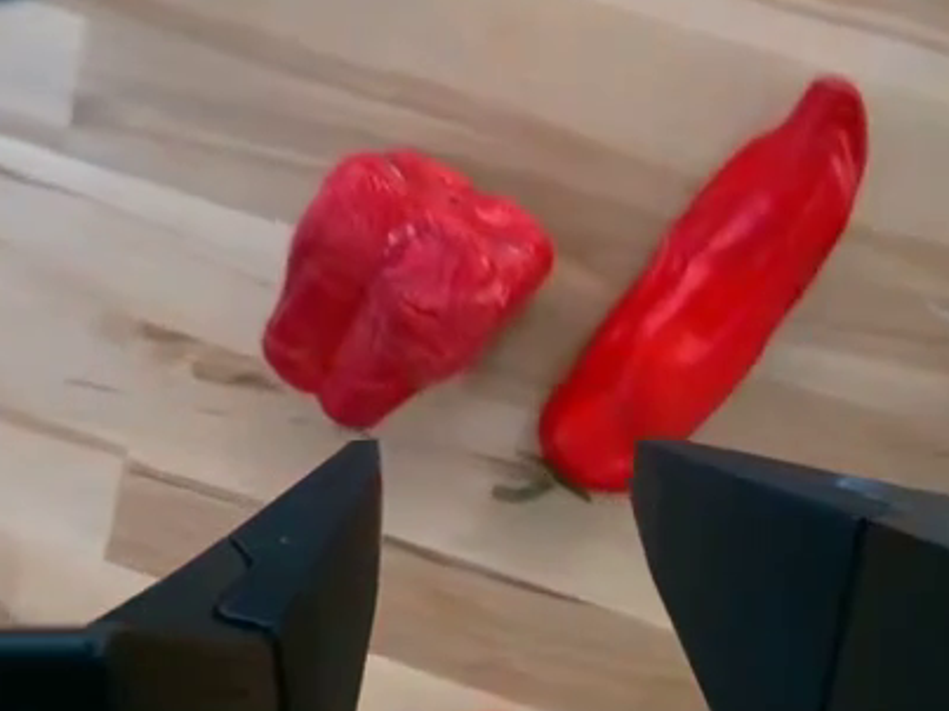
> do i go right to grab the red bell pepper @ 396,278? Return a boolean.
False
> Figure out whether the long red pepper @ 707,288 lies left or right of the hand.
right
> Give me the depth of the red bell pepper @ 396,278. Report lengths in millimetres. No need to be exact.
180
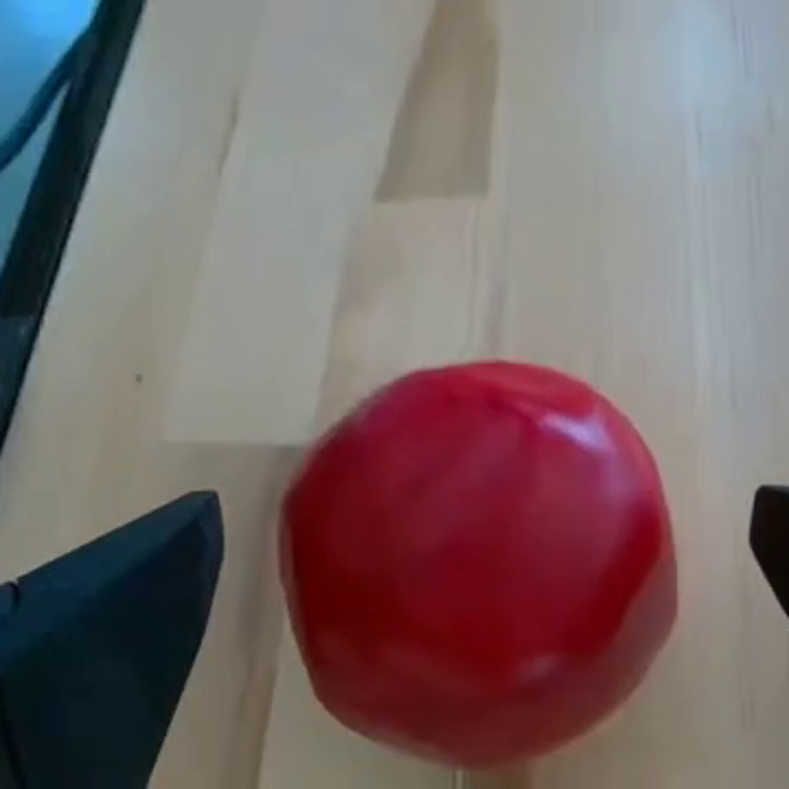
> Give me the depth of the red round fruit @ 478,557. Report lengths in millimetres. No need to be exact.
100
